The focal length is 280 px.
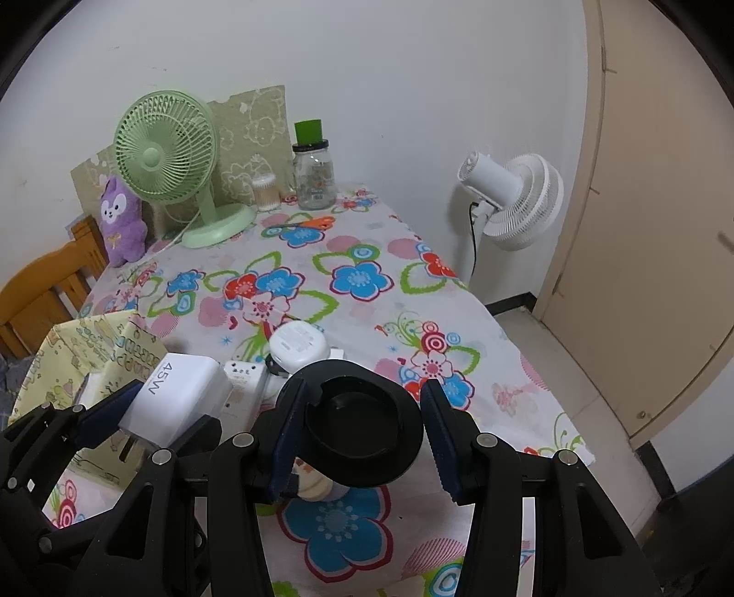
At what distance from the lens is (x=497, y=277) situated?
1.111 metres

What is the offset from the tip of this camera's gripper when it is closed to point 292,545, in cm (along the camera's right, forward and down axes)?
(-5.3, 1.9, 13.0)

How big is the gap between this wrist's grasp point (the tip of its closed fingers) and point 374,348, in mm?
152

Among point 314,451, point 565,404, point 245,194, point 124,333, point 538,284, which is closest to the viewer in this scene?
point 314,451

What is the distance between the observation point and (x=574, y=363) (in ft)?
3.443

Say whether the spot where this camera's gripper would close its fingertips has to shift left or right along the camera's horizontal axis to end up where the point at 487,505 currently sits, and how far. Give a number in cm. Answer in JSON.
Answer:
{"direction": "right", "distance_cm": 2.7}

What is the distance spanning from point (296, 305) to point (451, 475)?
0.950 feet

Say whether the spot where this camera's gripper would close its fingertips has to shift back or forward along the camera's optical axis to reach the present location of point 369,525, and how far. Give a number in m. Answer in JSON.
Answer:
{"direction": "forward", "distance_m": 0.032}

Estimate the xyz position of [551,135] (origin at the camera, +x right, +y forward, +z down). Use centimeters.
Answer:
(65.7, 68.0, -62.7)

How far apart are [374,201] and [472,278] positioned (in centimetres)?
66.6

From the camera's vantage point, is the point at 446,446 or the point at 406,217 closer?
the point at 446,446

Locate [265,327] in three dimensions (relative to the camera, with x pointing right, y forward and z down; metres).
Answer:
(-0.112, 0.307, 0.014)

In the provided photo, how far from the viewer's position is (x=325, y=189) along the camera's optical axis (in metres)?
0.519

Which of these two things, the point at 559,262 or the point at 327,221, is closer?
the point at 327,221

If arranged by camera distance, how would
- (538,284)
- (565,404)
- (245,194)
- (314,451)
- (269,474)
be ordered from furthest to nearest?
(538,284) → (565,404) → (245,194) → (314,451) → (269,474)

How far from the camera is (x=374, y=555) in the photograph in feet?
0.472

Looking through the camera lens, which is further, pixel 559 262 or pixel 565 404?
pixel 559 262

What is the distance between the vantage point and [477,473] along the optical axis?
6.6cm

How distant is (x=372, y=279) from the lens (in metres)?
0.362

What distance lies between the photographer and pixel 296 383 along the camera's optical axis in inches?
4.37

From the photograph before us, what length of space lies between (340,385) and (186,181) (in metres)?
0.452

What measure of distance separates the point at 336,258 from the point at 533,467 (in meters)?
0.373

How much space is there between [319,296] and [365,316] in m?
0.066

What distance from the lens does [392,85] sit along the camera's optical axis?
51.2 centimetres

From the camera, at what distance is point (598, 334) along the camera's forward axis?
894 mm

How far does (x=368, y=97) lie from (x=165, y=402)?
27.57 inches

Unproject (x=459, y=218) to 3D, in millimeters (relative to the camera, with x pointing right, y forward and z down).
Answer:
(303, 830, -304)
